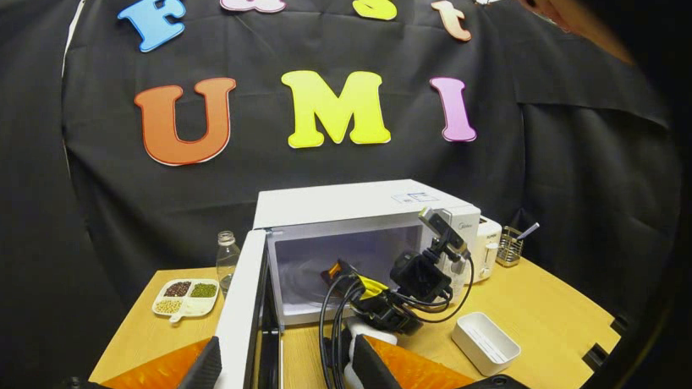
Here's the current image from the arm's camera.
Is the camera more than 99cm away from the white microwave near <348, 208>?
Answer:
No.
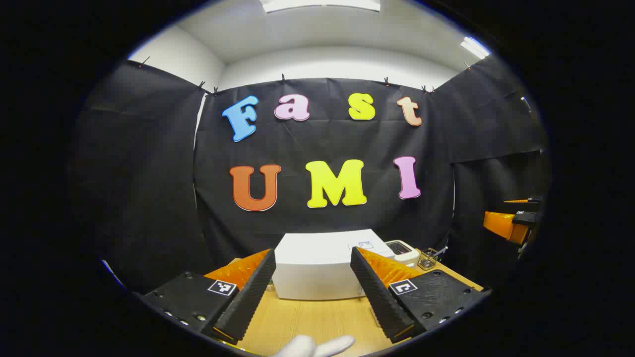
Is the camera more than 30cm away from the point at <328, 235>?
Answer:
Yes.
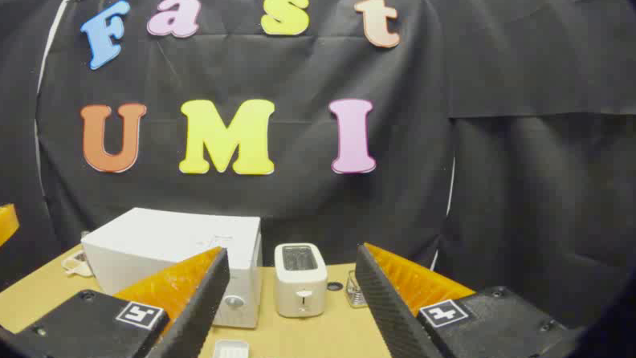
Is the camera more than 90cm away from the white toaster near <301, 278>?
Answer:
No.
